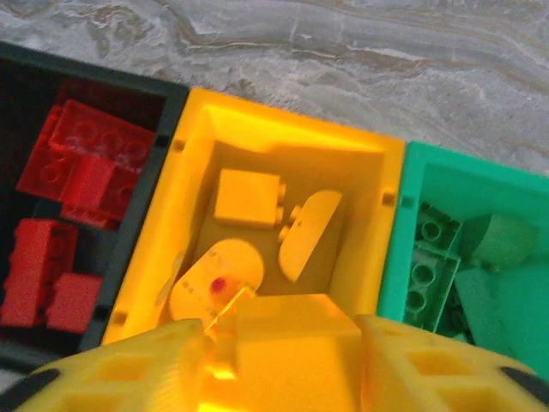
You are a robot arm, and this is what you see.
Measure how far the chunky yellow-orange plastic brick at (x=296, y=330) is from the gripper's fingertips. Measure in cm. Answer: ~1.7 cm
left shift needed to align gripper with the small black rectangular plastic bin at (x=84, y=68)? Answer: yes
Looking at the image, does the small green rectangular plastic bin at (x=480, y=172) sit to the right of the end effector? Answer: yes
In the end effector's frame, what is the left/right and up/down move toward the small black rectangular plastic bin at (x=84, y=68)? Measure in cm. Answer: left: 10.7 cm and up: 6.3 cm
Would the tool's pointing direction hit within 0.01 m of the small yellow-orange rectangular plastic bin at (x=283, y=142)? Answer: no
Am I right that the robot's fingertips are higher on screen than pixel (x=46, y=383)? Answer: yes
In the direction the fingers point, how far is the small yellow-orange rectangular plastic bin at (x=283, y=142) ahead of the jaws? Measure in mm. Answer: ~123 mm
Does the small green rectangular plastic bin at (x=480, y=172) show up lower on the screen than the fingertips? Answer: no
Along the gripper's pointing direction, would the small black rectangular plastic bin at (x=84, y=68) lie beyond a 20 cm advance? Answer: no
